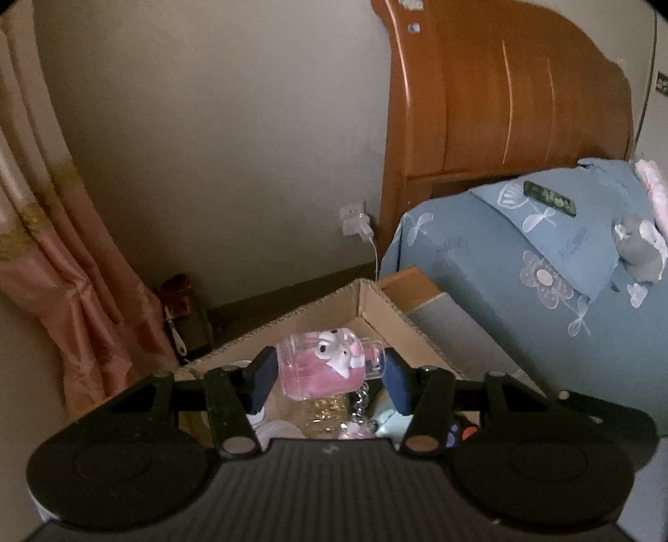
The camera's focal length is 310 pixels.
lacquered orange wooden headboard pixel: (501, 91)
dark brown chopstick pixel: not found
